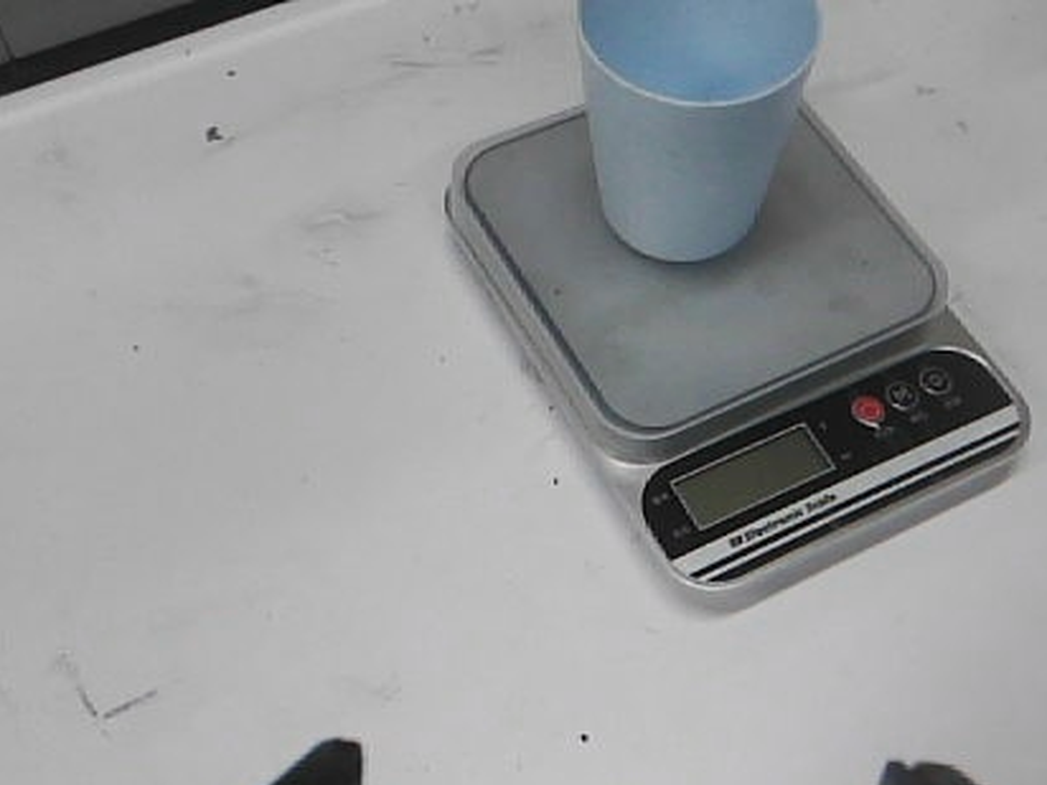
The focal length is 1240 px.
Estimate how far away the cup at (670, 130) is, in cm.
39.3
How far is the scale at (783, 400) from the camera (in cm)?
46.5
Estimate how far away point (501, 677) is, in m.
0.40
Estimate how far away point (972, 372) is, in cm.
44.7
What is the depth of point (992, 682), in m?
0.41
